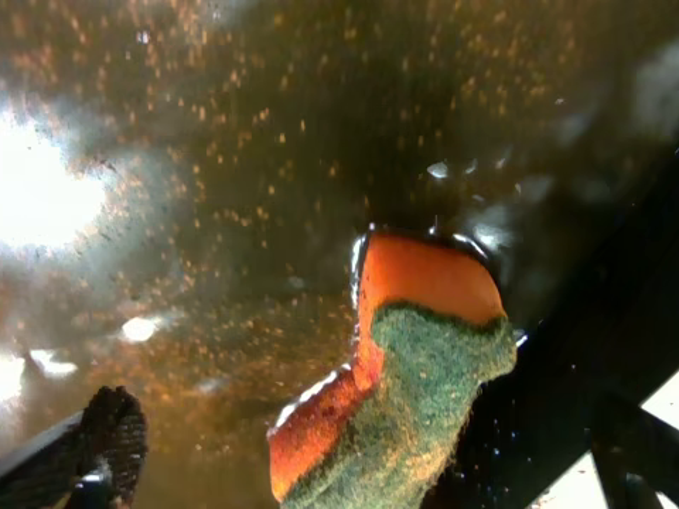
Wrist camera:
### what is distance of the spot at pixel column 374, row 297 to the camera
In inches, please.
4.3 inches.

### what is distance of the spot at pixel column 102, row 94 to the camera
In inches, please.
4.0 inches.

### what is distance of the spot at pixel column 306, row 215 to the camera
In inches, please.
4.7 inches.

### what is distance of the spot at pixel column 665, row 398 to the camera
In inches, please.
6.5 inches.

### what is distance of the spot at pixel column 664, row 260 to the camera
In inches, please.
4.3 inches.

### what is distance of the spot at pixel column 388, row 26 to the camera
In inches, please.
3.9 inches.

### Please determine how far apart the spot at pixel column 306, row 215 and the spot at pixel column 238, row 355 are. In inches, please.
2.0 inches.

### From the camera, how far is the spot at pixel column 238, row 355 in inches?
5.5 inches.

